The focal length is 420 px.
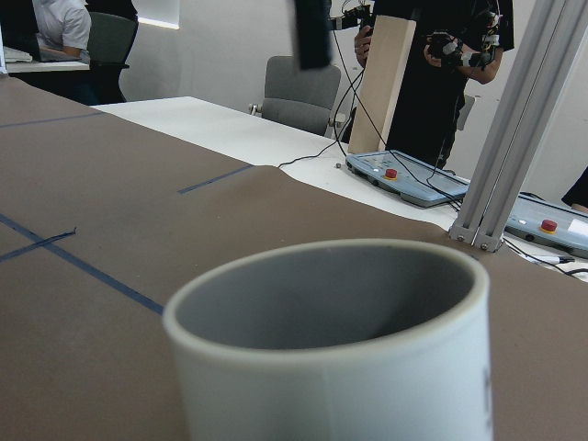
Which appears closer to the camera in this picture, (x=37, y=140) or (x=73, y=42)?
(x=37, y=140)

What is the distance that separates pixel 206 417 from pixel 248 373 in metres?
0.018

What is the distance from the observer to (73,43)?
2.283m

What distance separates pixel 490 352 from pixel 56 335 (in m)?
0.394

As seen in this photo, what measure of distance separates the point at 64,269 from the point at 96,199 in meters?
0.168

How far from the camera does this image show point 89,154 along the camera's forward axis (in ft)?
2.339

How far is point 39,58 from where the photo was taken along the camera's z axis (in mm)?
1778

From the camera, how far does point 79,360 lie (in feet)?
1.084

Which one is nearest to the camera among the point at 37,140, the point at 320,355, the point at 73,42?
the point at 320,355

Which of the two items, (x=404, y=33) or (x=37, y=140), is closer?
(x=37, y=140)

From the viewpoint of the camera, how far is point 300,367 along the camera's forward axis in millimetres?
84

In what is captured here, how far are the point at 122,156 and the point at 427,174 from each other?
76.3 centimetres

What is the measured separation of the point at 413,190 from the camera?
39.55 inches

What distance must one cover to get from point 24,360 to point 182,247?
205mm

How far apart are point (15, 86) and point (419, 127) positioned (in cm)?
122.3

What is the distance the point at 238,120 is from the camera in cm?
146.9

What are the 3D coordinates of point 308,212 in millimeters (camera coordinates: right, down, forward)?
(20, -10, 642)

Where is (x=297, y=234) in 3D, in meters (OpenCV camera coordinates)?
(0.003, 0.021, 0.573)

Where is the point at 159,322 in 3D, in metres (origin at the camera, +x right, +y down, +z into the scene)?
(-0.122, 0.093, 0.383)

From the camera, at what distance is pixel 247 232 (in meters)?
0.555

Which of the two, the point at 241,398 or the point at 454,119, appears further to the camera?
the point at 454,119

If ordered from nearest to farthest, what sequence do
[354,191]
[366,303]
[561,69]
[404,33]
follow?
1. [366,303]
2. [561,69]
3. [354,191]
4. [404,33]

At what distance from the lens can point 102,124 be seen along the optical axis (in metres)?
0.873
